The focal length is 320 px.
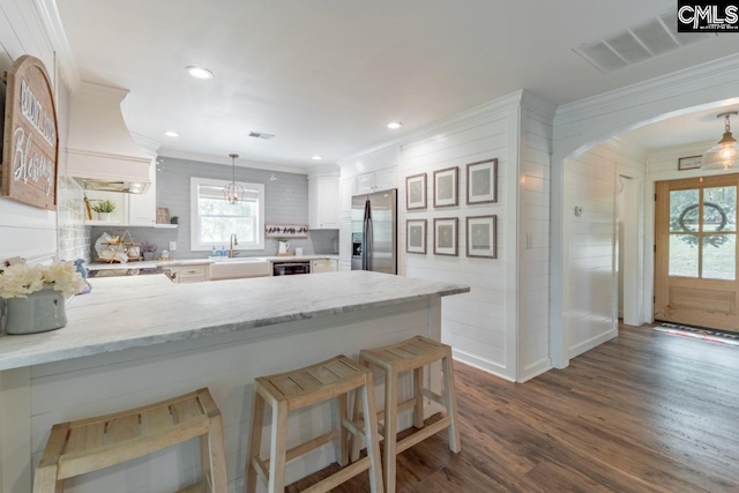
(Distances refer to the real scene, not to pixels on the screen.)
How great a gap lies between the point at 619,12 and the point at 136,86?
3.36m

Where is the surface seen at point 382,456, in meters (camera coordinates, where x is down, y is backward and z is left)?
(1.19, -1.82, -0.07)

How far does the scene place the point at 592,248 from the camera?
3631 mm

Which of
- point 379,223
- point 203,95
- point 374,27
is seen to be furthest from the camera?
point 379,223

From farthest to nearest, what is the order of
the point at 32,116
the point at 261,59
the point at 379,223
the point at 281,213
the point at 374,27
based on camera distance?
1. the point at 281,213
2. the point at 379,223
3. the point at 261,59
4. the point at 374,27
5. the point at 32,116

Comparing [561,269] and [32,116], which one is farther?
[561,269]

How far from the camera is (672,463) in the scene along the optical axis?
185 cm

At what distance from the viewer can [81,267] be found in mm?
2285

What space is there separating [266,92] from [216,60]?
0.54 meters

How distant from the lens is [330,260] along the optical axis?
5.54 meters

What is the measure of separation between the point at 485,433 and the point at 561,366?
1.53 metres

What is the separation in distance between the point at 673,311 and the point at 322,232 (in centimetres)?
562

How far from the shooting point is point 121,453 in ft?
3.12

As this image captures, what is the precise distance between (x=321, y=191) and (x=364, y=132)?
80.1 inches

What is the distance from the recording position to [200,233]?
498cm

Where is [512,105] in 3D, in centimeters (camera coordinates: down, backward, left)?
(-124, -284, -126)

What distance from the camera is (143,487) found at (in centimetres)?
129

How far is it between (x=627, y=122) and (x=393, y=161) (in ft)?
7.75

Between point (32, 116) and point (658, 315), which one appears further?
point (658, 315)

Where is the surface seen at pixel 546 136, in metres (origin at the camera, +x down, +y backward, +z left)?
(-1.06, -3.11, -1.71)

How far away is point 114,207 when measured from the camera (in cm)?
381

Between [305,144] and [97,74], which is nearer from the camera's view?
[97,74]

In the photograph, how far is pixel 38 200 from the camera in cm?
157
